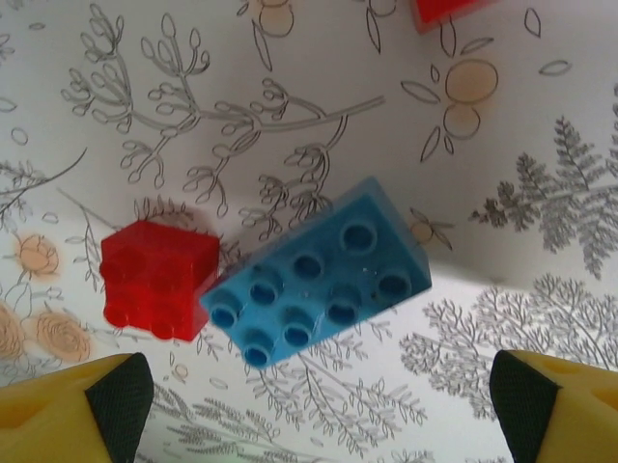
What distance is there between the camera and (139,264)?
4.61 inches

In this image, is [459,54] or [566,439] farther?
[459,54]

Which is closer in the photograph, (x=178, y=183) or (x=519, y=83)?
(x=519, y=83)

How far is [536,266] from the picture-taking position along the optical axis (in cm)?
11.1

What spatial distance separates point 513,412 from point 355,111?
0.277 feet

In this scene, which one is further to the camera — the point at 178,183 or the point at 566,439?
the point at 178,183

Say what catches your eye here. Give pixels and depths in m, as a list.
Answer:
- blue lego (319, 289): 0.106 m
- red lego (159, 280): 0.117 m

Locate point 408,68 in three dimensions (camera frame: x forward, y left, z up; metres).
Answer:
(0.099, -0.026, 0.043)

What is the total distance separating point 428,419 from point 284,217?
0.092 m

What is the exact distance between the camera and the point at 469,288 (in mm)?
117

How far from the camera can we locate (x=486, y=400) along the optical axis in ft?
0.430

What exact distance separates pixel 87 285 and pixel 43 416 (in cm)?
9.9

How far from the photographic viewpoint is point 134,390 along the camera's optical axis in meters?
0.087

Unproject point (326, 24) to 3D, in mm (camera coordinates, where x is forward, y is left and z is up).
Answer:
(99, -4, 55)

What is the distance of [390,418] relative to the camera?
0.142m

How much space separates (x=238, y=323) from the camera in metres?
0.116

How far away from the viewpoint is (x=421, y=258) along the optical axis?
104mm

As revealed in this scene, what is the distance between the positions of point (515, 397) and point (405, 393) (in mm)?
59
